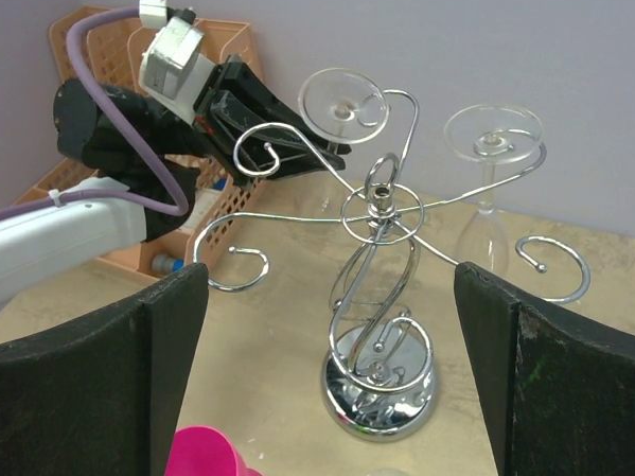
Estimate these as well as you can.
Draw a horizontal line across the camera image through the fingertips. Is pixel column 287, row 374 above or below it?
Below.

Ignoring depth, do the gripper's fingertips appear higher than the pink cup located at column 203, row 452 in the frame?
Yes.

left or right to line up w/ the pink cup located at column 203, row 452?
Left.

